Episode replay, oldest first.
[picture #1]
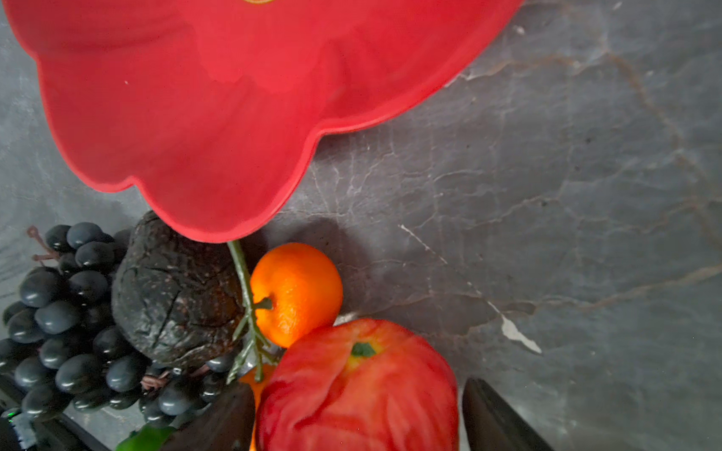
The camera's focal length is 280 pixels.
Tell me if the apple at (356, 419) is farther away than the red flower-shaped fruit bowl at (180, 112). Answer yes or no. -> No
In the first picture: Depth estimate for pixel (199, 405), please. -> About 15.9 centimeters from the camera.
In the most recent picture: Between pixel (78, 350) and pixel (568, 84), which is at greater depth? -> I think pixel (78, 350).
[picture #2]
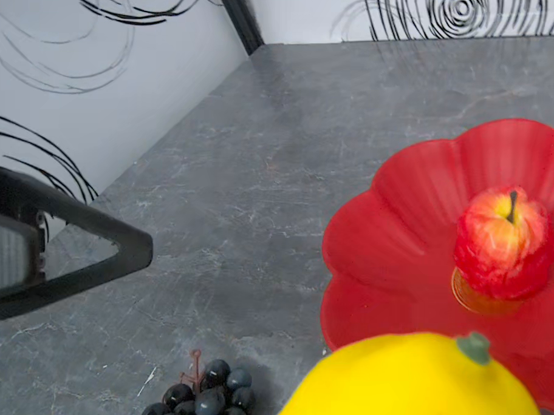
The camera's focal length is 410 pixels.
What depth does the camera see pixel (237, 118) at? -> Roughly 67.5 centimeters.
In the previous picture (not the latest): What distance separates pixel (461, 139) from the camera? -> Somewhere near 10.9 centimeters.
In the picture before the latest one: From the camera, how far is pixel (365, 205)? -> Estimated at 12.8 centimeters.
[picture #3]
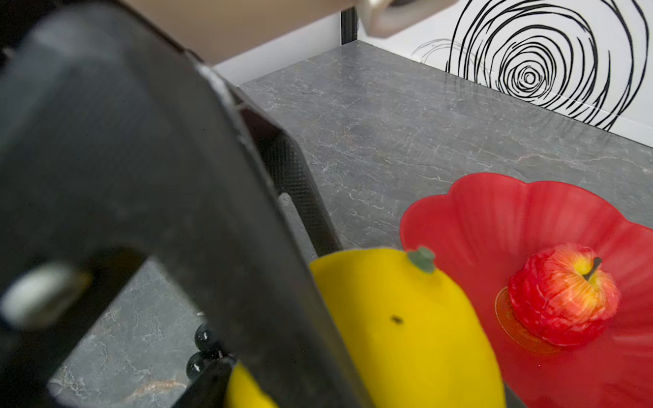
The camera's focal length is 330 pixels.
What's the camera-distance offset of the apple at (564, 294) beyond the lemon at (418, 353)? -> 17.1 centimeters, approximately.
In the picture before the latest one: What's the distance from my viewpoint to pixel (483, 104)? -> About 43.9 centimeters.
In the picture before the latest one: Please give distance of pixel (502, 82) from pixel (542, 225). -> The distance is about 28.7 centimeters.
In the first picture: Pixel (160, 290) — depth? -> The camera is 11.1 centimeters from pixel (160, 290).
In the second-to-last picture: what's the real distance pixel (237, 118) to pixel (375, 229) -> 38.9 centimeters
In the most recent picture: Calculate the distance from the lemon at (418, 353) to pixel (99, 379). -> I'd say 30.9 centimeters.
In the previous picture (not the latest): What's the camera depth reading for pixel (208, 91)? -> The depth is 86.1 centimeters.
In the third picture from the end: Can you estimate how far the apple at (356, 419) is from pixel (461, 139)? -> Approximately 9.4 centimeters.
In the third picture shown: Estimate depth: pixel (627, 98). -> About 47.3 centimeters from the camera.
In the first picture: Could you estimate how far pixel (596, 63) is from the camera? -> Somewhere near 9.1 centimeters.
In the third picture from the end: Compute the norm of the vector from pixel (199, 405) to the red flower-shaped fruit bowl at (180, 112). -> 15.2 centimeters or so.
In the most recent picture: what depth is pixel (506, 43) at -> Somewhere near 57.3 centimeters.
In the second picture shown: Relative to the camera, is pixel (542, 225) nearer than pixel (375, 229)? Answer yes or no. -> Yes
